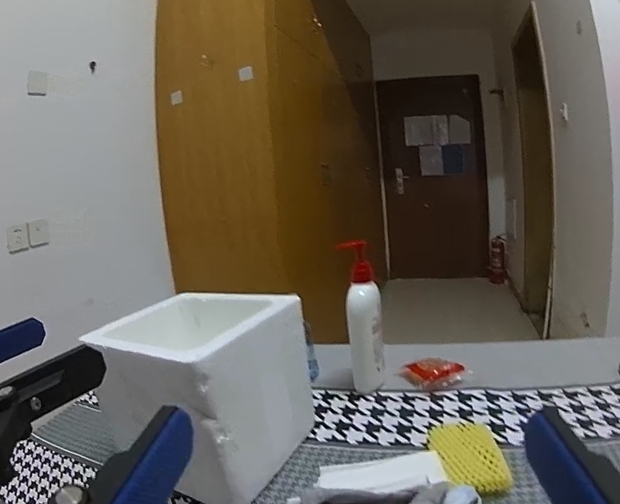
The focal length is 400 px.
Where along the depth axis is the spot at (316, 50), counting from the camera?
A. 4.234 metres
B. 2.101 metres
B
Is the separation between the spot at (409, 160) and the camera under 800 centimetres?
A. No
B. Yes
B
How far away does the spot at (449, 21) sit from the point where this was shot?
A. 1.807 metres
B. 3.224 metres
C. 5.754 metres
B
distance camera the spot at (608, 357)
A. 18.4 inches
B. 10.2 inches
A
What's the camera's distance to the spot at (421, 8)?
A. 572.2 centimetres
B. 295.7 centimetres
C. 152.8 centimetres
B
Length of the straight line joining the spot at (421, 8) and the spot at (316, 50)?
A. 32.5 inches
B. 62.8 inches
B
